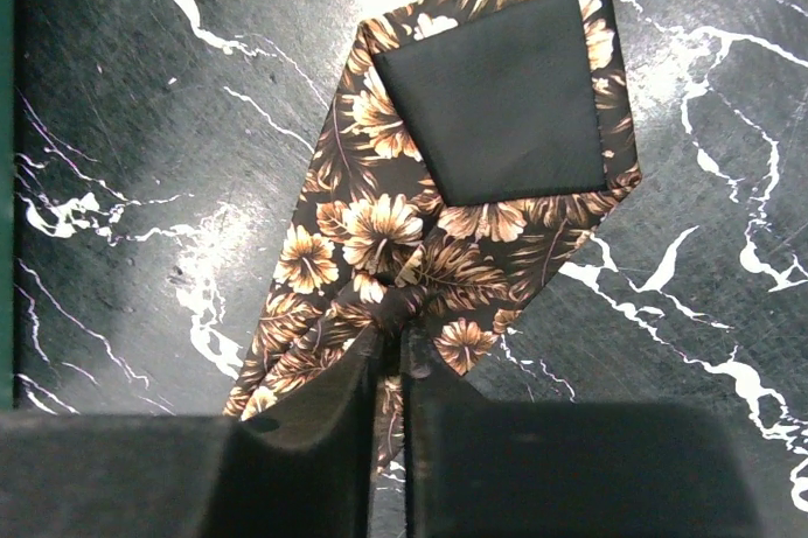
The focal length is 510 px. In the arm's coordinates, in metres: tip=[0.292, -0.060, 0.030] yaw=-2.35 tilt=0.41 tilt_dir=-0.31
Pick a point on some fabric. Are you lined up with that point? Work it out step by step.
Fabric: pixel (391, 256)
Spot straight below the gripper: (394, 327)
Gap right in the picture: about -0.001 m
Gap up in the picture: about 0.021 m
Picture right, in the arm's axes = (cos(yaw), sin(yaw)) = (cos(-2.35), sin(-2.35)) = (-0.703, -0.711)
Picture up, in the arm's axes = (-sin(yaw), cos(yaw)) = (0.711, -0.703)
Move = gap right * picture right + gap up * picture up = -0.001 * (-0.703, -0.711) + 0.021 * (0.711, -0.703) = (0.016, -0.014) m
New position = tip + move = (0.292, -0.060) + (0.016, -0.014) = (0.308, -0.074) m
Distance to move = sqrt(0.016^2 + (-0.014)^2) = 0.021 m
Lined up (within 0.02 m)? 0.021 >= 0.02, so no
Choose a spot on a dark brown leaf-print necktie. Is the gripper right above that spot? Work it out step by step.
Dark brown leaf-print necktie: pixel (464, 182)
Spot straight below the gripper: (394, 327)
Gap right in the picture: about 0.018 m
Gap up in the picture: about 0.044 m
Picture right, in the arm's axes = (cos(yaw), sin(yaw)) = (cos(-2.35), sin(-2.35)) = (-0.703, -0.711)
Picture up, in the arm's axes = (-sin(yaw), cos(yaw)) = (0.711, -0.703)
Move = gap right * picture right + gap up * picture up = 0.018 * (-0.703, -0.711) + 0.044 * (0.711, -0.703) = (0.019, -0.044) m
New position = tip + move = (0.292, -0.060) + (0.019, -0.044) = (0.311, -0.104) m
Distance to move = sqrt(0.019^2 + (-0.044)^2) = 0.048 m
Lined up (within 0.02 m)? 0.048 >= 0.02, so no
